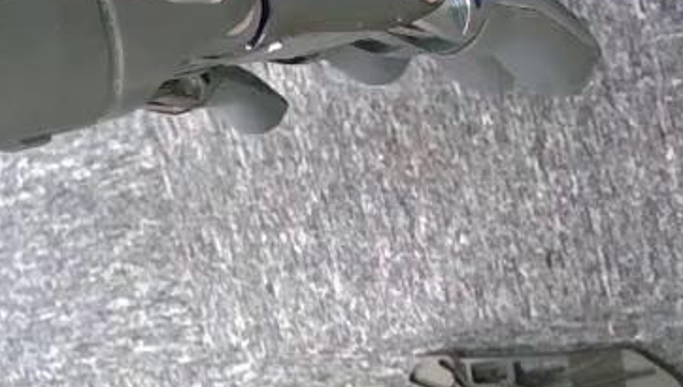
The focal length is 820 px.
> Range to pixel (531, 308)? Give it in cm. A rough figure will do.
approx. 68 centimetres
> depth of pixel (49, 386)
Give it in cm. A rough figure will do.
approx. 100 centimetres
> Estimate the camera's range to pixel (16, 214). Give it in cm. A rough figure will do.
approx. 99 centimetres
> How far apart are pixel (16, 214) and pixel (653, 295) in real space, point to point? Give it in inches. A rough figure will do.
approx. 29 inches
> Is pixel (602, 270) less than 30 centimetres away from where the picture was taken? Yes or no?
no
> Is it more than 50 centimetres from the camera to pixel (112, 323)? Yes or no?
yes
